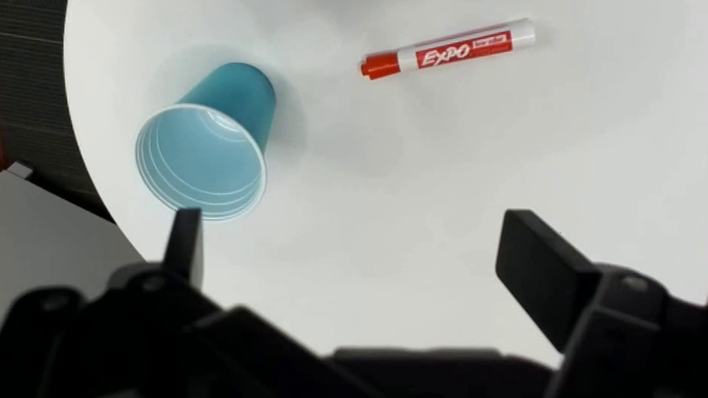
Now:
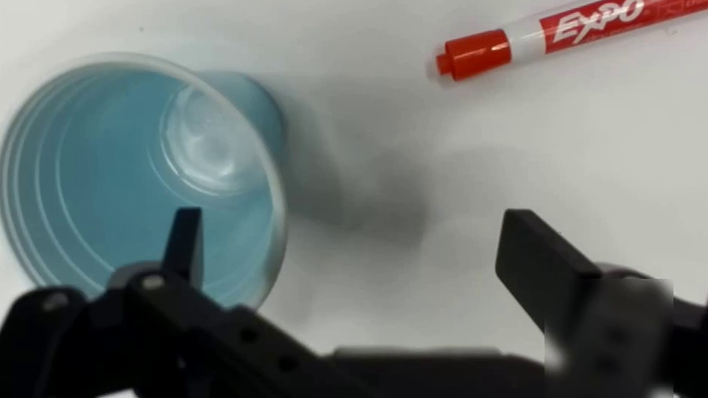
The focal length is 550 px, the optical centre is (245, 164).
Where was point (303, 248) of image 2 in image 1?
[285, 160]
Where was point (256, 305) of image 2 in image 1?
[253, 207]
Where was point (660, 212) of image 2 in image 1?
[482, 150]
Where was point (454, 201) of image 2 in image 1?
[371, 140]
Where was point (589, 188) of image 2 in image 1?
[444, 136]
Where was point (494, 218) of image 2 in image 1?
[393, 149]
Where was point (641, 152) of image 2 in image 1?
[473, 119]
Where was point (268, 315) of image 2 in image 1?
[265, 195]
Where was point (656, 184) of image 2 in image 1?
[480, 136]
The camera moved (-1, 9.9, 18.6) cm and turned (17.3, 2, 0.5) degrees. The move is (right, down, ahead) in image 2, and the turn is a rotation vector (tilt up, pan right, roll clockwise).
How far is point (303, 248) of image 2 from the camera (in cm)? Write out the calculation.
Match in image 1: (285, 160)
Lens distortion: small
With the camera's turn undone = (285, 160) rotated by (-17.3, -2, -0.5) degrees = (268, 330)
Shift in y = 330 - 248 = 82 px
Pixels from centre = 330 - 164 = 166 px
Depth = (focal length * move down - pixels from centre * move ahead) / shift = (550 * 9.9 - 166 * 18.6) / 82 = (5445 - 3087.6) / 82 = 2357.4 / 82 = 28.7 cm
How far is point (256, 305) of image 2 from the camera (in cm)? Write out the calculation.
Match in image 1: (253, 207)
Lens distortion: small
With the camera's turn undone = (253, 207) rotated by (-17.3, -2, -0.5) degrees = (235, 384)
Shift in y = 384 - 305 = 79 px
Pixels from centre = 384 - 164 = 220 px
Depth = (focal length * move down - pixels from centre * move ahead) / shift = (550 * 9.9 - 220 * 18.6) / 79 = (5445 - 4092) / 79 = 1353 / 79 = 17.1 cm
